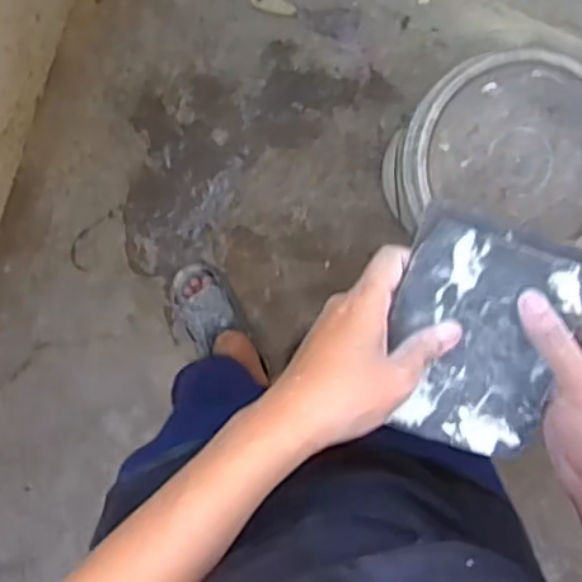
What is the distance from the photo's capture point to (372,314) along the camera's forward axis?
438 mm

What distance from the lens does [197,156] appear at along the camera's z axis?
1.383 meters

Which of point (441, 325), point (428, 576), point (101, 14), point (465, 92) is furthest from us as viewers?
point (101, 14)

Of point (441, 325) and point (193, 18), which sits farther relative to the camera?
point (193, 18)

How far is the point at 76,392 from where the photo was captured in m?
1.440

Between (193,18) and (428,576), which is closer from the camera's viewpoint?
(428,576)

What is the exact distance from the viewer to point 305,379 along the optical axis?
42.1 centimetres

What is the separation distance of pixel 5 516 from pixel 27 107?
31.82 inches

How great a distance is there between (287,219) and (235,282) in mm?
159

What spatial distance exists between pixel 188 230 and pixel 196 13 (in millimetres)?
401

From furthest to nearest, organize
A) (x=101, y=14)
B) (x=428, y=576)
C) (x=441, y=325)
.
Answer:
(x=101, y=14) → (x=441, y=325) → (x=428, y=576)

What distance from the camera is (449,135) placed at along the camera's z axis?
3.377ft

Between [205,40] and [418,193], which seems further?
[205,40]

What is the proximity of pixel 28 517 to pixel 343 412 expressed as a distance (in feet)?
4.097

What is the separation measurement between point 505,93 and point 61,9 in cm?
76.6

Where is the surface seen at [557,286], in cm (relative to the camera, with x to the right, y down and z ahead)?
(17.0, -0.3, 46.3)

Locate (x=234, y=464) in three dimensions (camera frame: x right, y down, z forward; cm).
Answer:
(-3.1, 9.6, 40.1)

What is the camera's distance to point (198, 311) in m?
1.336

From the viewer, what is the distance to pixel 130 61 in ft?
4.424

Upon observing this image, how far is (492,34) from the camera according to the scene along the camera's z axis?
4.586ft

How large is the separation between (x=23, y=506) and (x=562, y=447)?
127.1cm

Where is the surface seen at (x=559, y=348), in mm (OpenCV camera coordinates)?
(166, 36, 447)

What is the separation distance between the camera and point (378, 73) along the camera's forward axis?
1.390 meters
